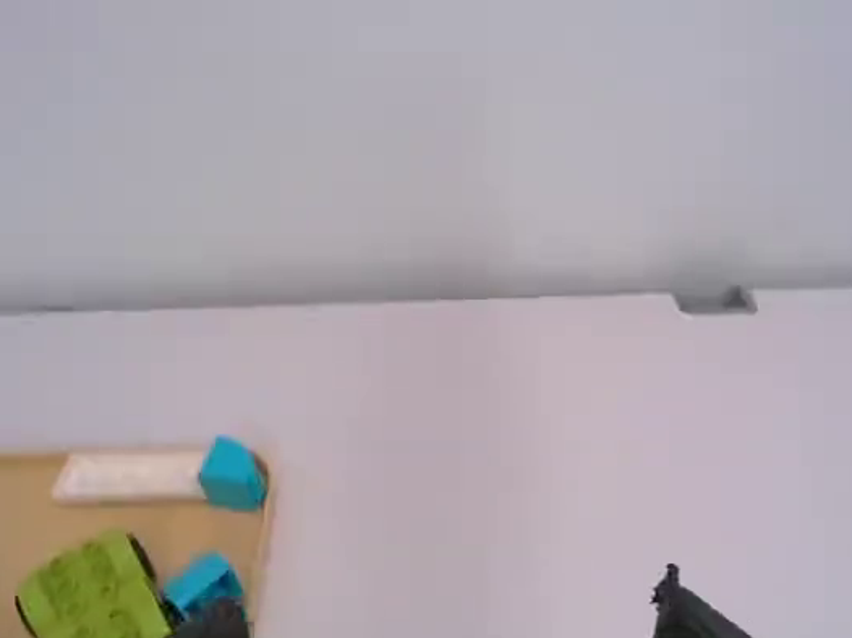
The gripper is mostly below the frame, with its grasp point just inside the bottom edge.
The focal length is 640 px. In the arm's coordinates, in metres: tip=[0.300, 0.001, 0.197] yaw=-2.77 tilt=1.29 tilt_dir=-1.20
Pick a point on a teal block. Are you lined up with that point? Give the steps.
Teal block: at (234, 473)
Spot straight below the gripper: below the picture
Error right in the picture ≈ -0.130 m
Error up in the picture ≈ 0.196 m
Picture right, in the arm's axes = (cos(yaw), sin(yaw)) = (cos(-2.77), sin(-2.77)) = (-0.932, -0.363)
Picture up, in the arm's axes = (-sin(yaw), cos(yaw)) = (0.363, -0.932)
Move = error right * picture right + error up * picture up = -0.130 * (-0.932, -0.363) + 0.196 * (0.363, -0.932) = (0.192, -0.135) m
Target = tip + move = (0.300, 0.001) + (0.192, -0.135) = (0.492, -0.134) m
Length of the move = sqrt(0.192^2 + (-0.135)^2) = 0.235 m
Lined up (within 0.02 m)? 0.235 >= 0.02, so no
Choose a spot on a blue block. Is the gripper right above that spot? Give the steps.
Blue block: at (204, 585)
Spot straight below the gripper: below the picture
Error right in the picture ≈ -0.129 m
Error up in the picture ≈ 0.126 m
Picture right, in the arm's axes = (cos(yaw), sin(yaw)) = (cos(-2.77), sin(-2.77)) = (-0.932, -0.363)
Picture up, in the arm's axes = (-sin(yaw), cos(yaw)) = (0.363, -0.932)
Move = error right * picture right + error up * picture up = -0.129 * (-0.932, -0.363) + 0.126 * (0.363, -0.932) = (0.166, -0.071) m
Target = tip + move = (0.300, 0.001) + (0.166, -0.071) = (0.466, -0.070) m
Length of the move = sqrt(0.166^2 + (-0.071)^2) = 0.181 m
Lined up (within 0.02 m)? 0.181 >= 0.02, so no
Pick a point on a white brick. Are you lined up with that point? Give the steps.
White brick: at (125, 476)
Spot straight below the gripper: below the picture
Error right in the picture ≈ -0.204 m
Error up in the picture ≈ 0.208 m
Picture right, in the arm's axes = (cos(yaw), sin(yaw)) = (cos(-2.77), sin(-2.77)) = (-0.932, -0.363)
Picture up, in the arm's axes = (-sin(yaw), cos(yaw)) = (0.363, -0.932)
Move = error right * picture right + error up * picture up = -0.204 * (-0.932, -0.363) + 0.208 * (0.363, -0.932) = (0.266, -0.120) m
Target = tip + move = (0.300, 0.001) + (0.266, -0.120) = (0.566, -0.119) m
Length of the move = sqrt(0.266^2 + (-0.120)^2) = 0.292 m
Lined up (within 0.02 m)? 0.292 >= 0.02, so no
